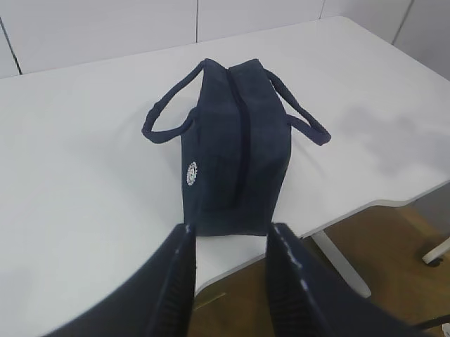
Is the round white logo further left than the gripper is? yep
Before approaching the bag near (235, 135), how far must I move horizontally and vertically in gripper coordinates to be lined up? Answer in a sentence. Go 0.7 centimetres to the right and 4.3 centimetres down.
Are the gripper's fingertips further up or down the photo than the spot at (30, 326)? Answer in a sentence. In the photo, the gripper's fingertips appear further up.
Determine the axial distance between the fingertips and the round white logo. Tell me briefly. 34.1 centimetres more.
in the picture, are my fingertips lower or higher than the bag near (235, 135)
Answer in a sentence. In the picture, the fingertips appear lower than the bag near (235, 135).
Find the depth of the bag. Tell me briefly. Roughly 38.7 centimetres.
